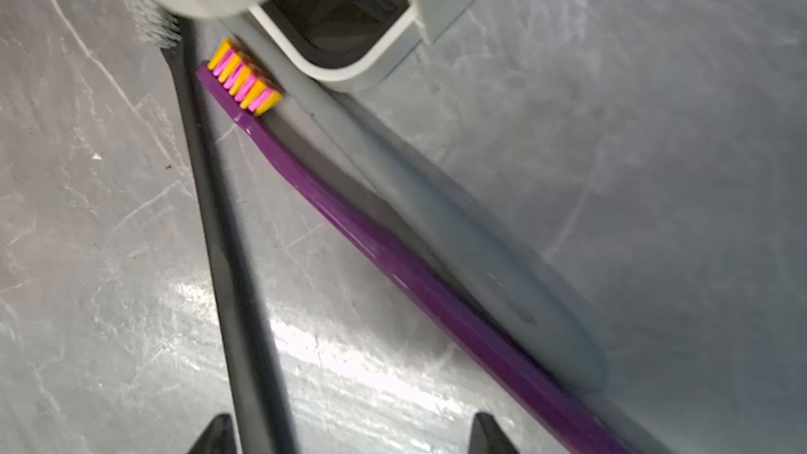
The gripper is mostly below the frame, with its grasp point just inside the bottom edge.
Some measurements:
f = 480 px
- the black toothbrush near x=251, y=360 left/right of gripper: left
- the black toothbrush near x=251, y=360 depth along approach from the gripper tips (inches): 2
